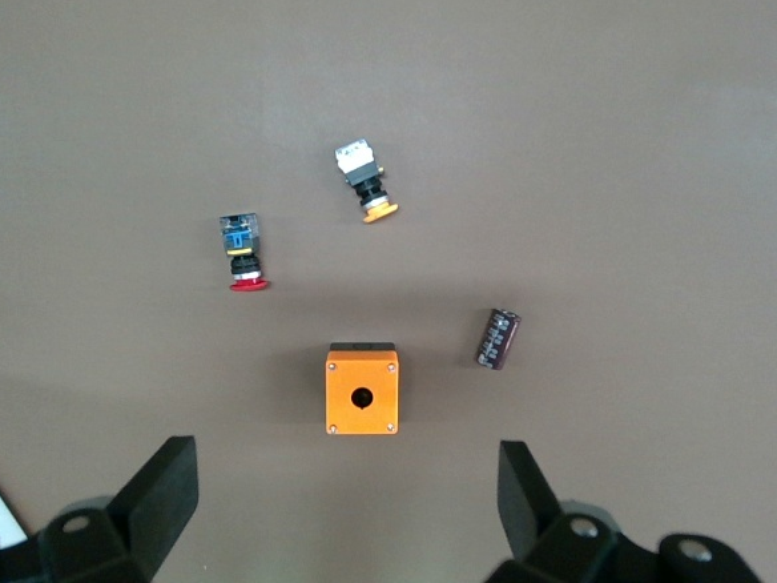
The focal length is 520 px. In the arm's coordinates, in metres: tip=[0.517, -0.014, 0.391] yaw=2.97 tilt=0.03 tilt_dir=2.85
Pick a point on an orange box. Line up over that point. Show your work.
Orange box: pixel (361, 370)
Spot straight below the gripper: (362, 277)
Offset right in the image ~ -0.001 m
Offset up in the image ~ -0.085 m
Image right, in the arm's axes = (cos(yaw), sin(yaw)) = (cos(2.97), sin(2.97)) = (-0.985, 0.171)
Image up, in the arm's axes = (-sin(yaw), cos(yaw)) = (-0.171, -0.985)
Move = offset right * image right + offset up * image up = -0.001 * (-0.985, 0.171) + (-0.085) * (-0.171, -0.985) = (0.016, 0.084) m
New position = tip + move = (0.517, -0.014) + (0.016, 0.084) = (0.533, 0.070) m
Distance to move = sqrt(0.016**2 + 0.084**2) = 0.086 m
Lined up already (within 0.02 m)? 0.086 >= 0.02, so no
